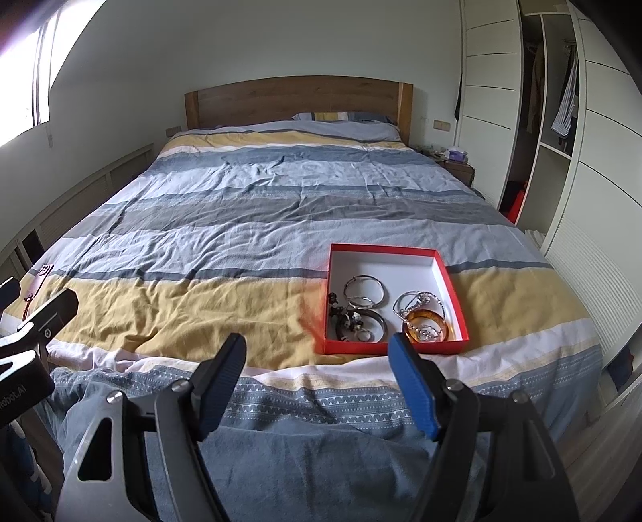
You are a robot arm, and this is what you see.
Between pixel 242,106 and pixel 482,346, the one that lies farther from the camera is pixel 242,106.
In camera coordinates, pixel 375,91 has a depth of 150.9 centimeters.
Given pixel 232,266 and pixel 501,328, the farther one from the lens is pixel 232,266.
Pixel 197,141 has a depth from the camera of 133.2 centimeters.
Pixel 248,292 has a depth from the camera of 39.6 centimeters.
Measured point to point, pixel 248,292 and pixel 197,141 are 146.0 centimeters apart.
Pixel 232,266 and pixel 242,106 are 175.0 centimeters apart.
